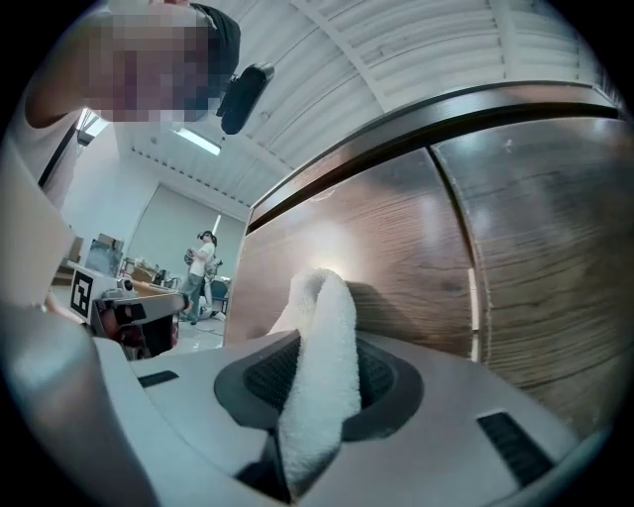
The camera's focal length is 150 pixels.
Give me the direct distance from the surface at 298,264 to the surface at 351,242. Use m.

~0.074 m.

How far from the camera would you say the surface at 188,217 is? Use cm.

~295.6 cm.

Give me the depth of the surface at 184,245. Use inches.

~113.2 in.

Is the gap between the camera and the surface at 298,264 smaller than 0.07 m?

No.

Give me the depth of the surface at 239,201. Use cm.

~372.7 cm.

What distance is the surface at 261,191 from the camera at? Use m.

~3.359 m.

